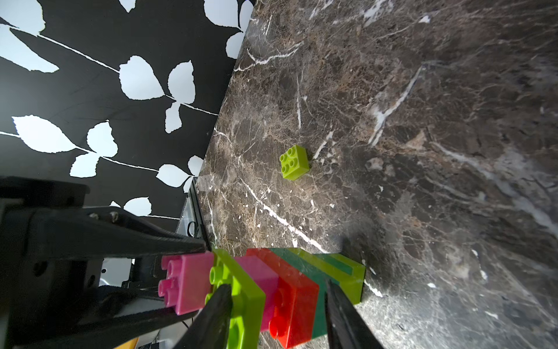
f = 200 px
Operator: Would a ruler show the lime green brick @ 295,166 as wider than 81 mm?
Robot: No.
